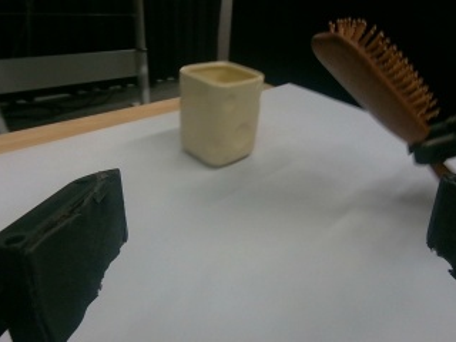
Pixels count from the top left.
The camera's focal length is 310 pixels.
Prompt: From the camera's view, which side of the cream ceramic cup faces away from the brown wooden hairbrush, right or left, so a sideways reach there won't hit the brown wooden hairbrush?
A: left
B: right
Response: A

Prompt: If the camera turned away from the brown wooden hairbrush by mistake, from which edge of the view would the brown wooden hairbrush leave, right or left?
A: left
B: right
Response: B

